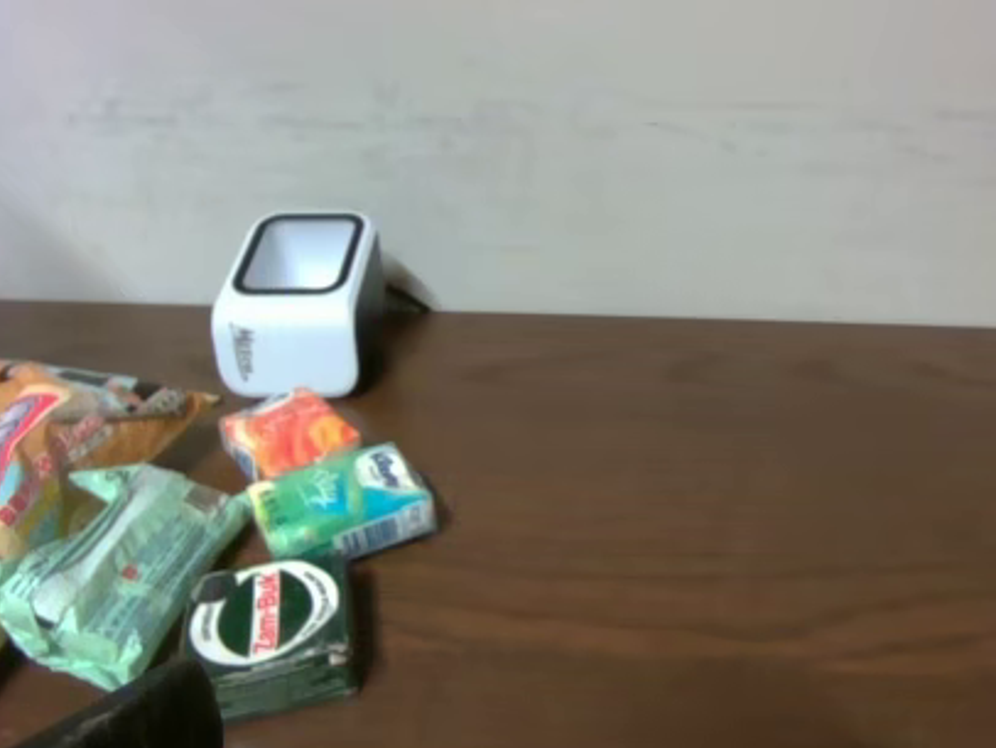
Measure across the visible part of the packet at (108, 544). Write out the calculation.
Actual size: about 9.3 cm
Opposite edges: (33, 655), (160, 469)
Size in the image = sqrt((160 - 33)^2 + (655 - 469)^2) = 225 px
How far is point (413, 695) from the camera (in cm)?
30.2
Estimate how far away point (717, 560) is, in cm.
36.6
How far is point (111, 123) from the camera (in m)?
0.566
